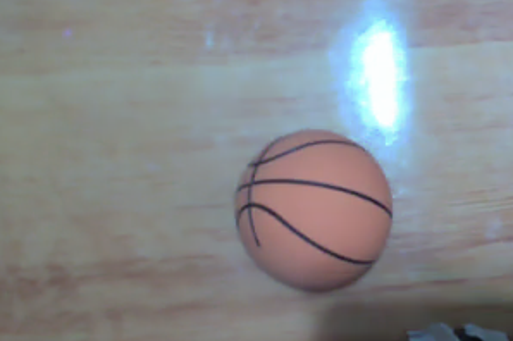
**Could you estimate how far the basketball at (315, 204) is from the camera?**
The depth is 0.274 m.

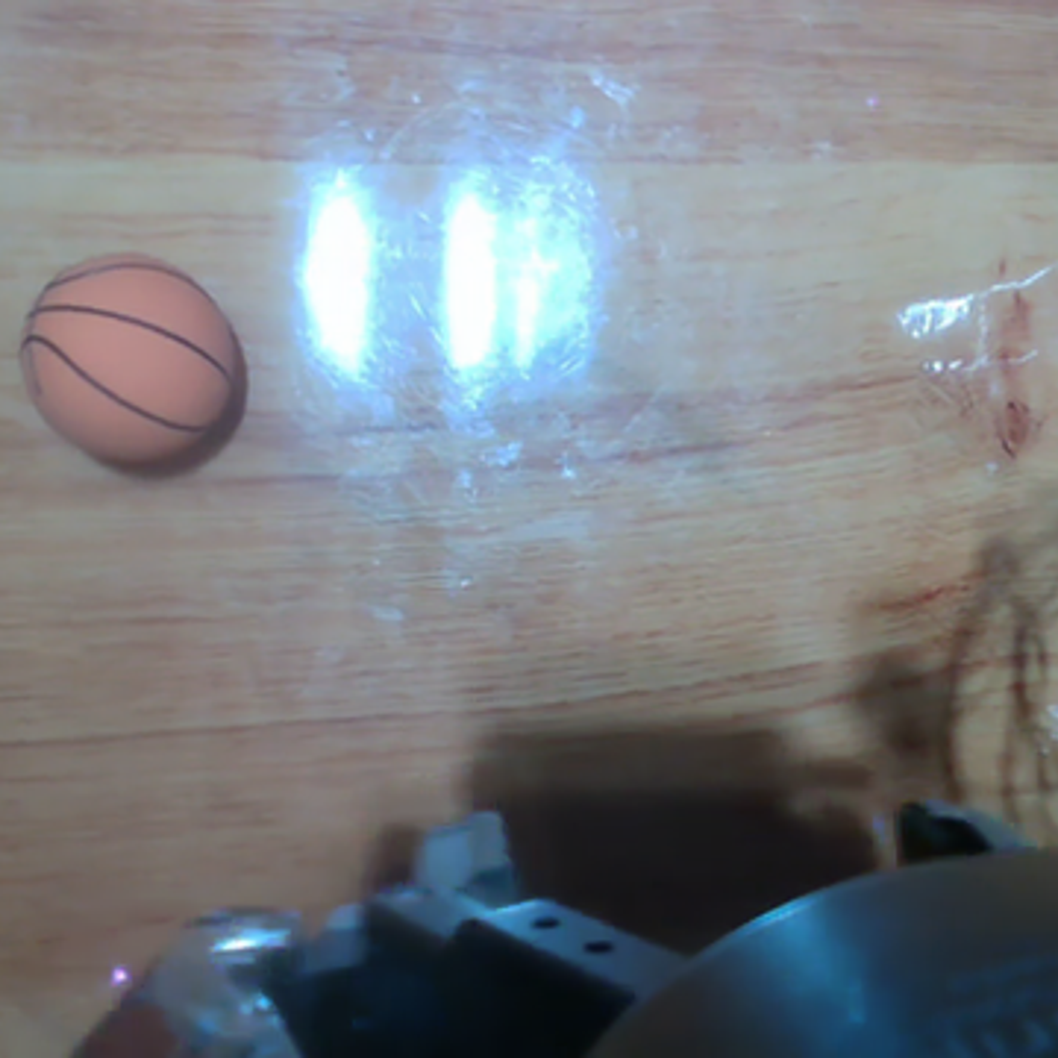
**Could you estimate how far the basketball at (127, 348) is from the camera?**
The depth is 0.371 m.

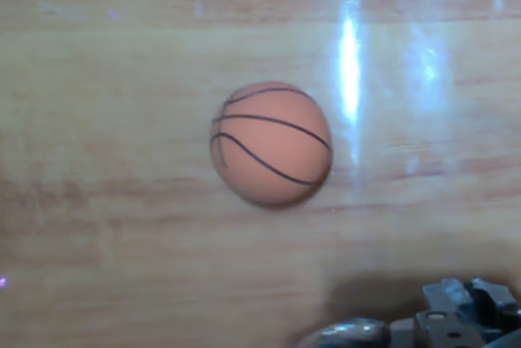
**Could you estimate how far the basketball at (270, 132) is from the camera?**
The depth is 0.308 m.

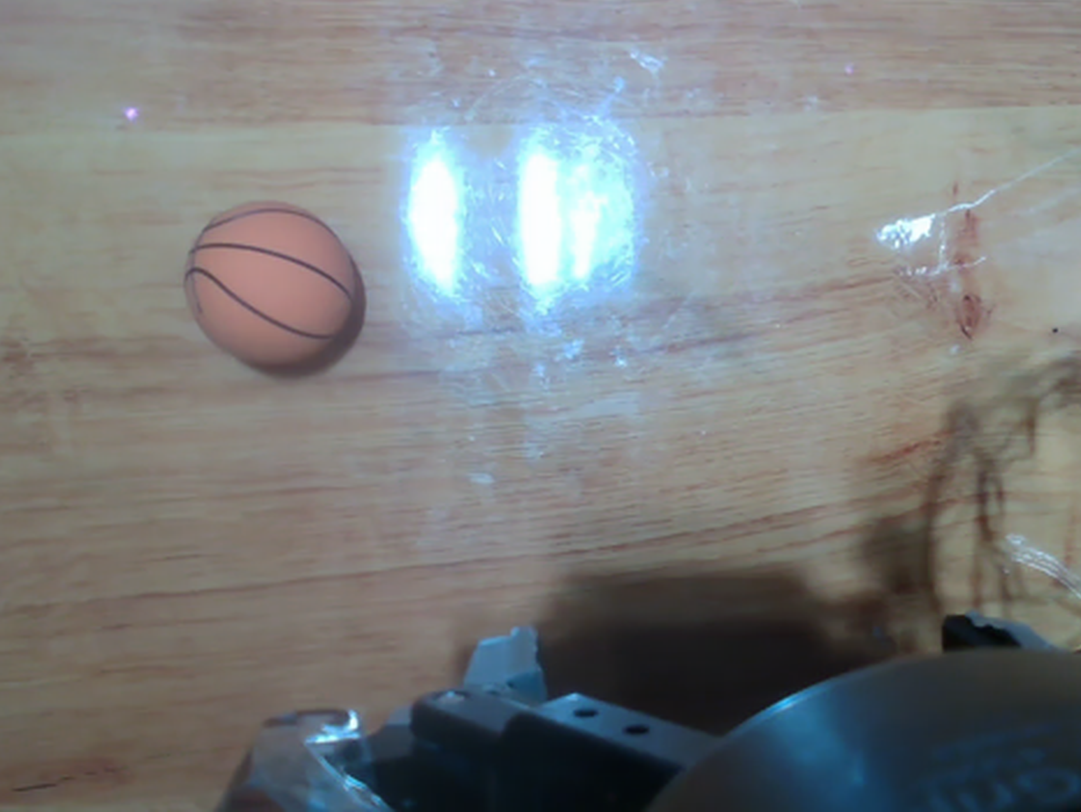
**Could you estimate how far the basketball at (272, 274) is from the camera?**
The depth is 0.371 m.

